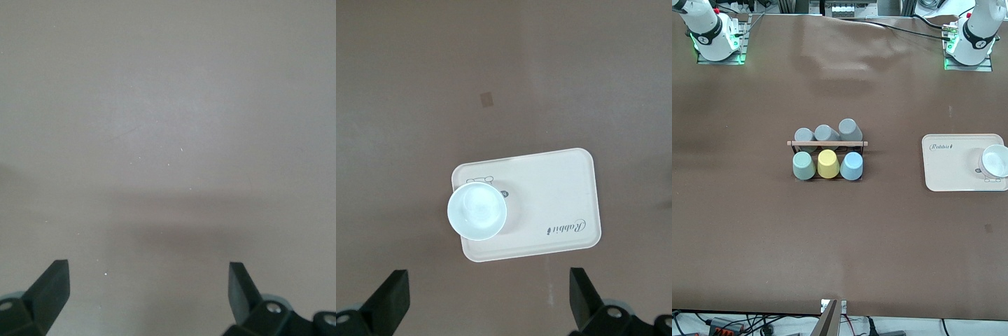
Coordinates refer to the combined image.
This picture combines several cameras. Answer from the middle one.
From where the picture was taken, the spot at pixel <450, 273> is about 605 mm away.
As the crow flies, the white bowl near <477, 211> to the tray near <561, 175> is 195 mm.
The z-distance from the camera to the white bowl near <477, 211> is 580 mm.
